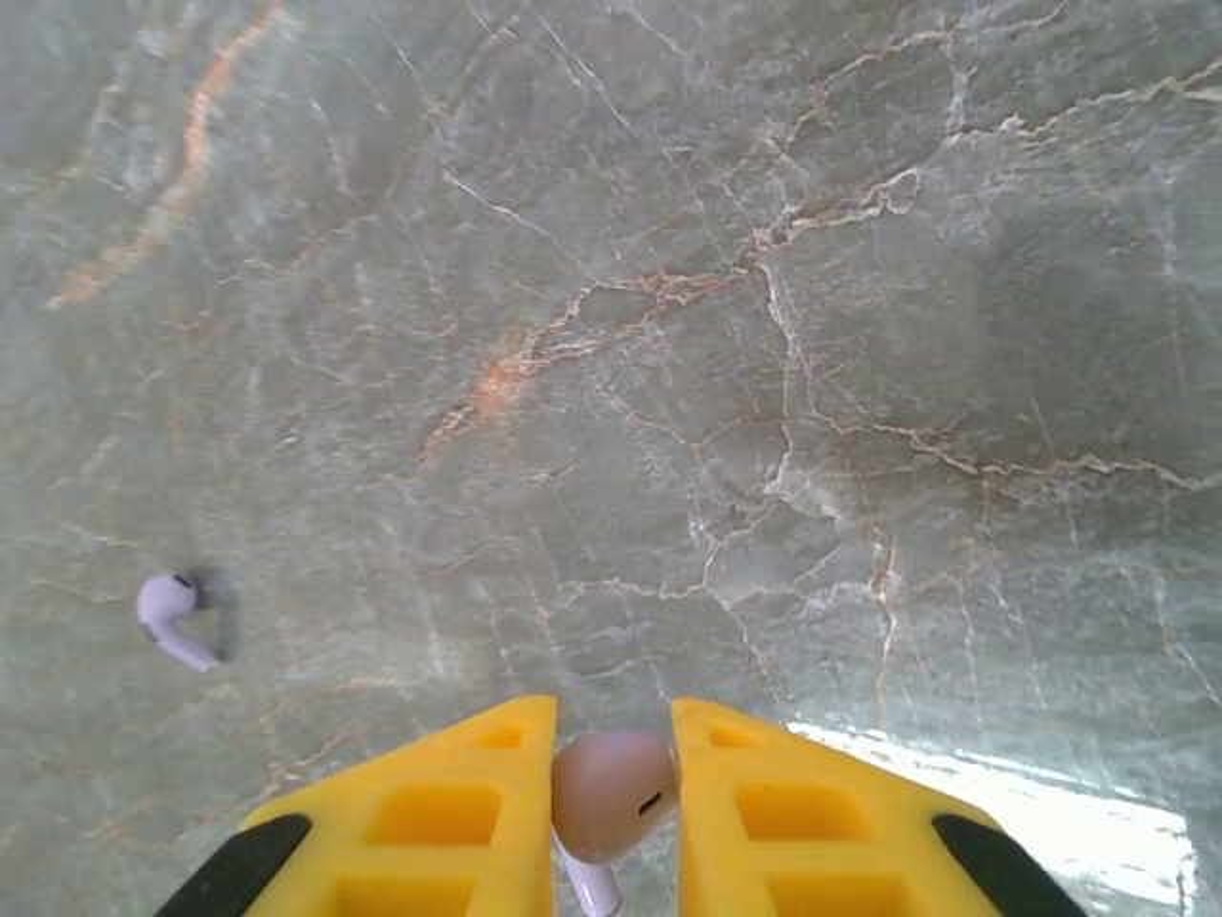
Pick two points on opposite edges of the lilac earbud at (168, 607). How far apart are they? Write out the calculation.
Physical size ≈ 2.7 cm
Endpoints: (160, 575), (183, 662)
Size in the image = sqrt((183 - 160)^2 + (662 - 575)^2) = 90 px
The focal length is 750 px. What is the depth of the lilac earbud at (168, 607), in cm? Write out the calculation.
Distance from the camera = focal length * physical size / size in the image = 750 * 2.7 / 90 = 22.5 cm
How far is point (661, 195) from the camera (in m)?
0.132
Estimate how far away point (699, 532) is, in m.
0.140
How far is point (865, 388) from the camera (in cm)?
12.1
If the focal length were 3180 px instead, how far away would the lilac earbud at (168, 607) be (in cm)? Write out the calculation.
Distance from the camera = focal length * physical size / size in the image = 3180 * 2.7 / 90 = 95.4 cm
